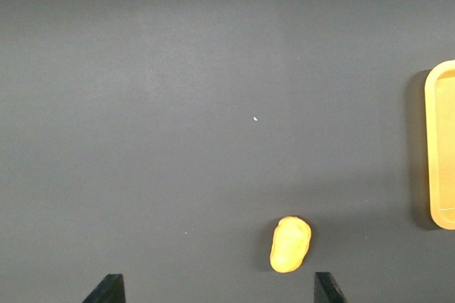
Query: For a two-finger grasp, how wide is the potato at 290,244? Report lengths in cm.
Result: Close to 6.0 centimeters.
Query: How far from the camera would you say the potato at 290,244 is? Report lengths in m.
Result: About 0.511 meters.
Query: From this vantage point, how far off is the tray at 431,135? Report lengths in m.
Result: That's 0.501 meters.
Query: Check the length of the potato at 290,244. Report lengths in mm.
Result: It's 93 millimeters long.
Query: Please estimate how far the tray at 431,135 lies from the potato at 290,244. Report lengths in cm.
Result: Just about 27.7 centimeters.
